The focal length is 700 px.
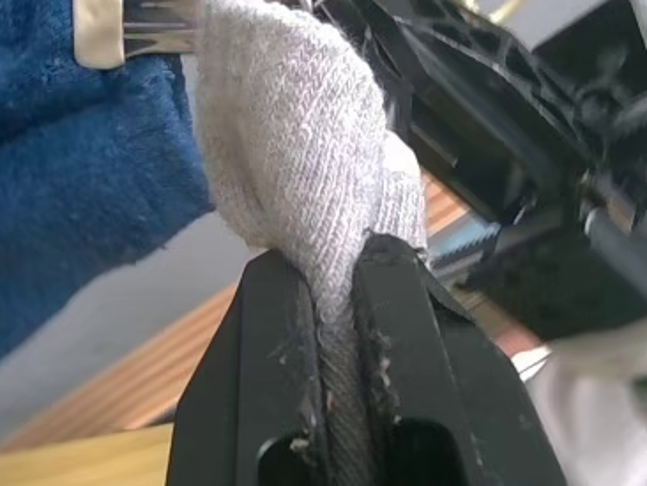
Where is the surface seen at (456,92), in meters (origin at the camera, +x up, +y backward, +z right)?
(0.028, -0.130, 0.025)

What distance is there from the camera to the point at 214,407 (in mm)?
68

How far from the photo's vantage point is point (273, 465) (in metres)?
0.06

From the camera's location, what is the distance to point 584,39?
0.553ft

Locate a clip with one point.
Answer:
(161, 4)

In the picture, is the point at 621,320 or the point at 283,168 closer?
the point at 283,168

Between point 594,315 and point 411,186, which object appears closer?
point 411,186

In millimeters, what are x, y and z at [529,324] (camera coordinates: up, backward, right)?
(-19, -166, 48)

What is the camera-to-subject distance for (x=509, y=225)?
0.15 metres

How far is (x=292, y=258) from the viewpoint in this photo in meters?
0.09

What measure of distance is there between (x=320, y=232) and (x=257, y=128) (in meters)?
0.02

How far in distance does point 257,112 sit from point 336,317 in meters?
0.03

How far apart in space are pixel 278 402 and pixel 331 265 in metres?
0.02

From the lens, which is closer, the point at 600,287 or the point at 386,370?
the point at 386,370

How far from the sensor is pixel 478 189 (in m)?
0.15

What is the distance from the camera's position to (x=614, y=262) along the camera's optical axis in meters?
0.14

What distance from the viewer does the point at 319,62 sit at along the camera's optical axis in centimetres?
8.9

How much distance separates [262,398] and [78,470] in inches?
13.88
